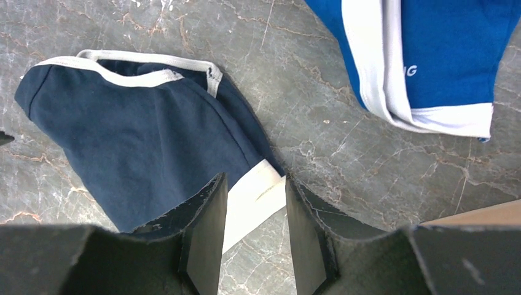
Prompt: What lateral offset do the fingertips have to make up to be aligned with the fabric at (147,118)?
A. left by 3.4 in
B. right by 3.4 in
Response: A

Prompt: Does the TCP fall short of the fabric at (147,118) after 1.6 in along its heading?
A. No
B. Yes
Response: B

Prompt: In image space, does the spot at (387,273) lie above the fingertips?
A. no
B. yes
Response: A

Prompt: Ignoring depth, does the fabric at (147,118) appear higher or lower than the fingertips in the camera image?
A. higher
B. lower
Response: A

